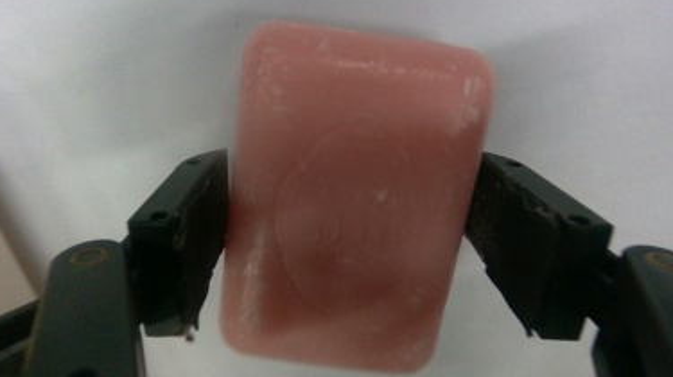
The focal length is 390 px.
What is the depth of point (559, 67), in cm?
10.4
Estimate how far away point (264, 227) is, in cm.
8.5
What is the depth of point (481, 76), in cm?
7.7
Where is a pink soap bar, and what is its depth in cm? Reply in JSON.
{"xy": [365, 105], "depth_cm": 8.0}
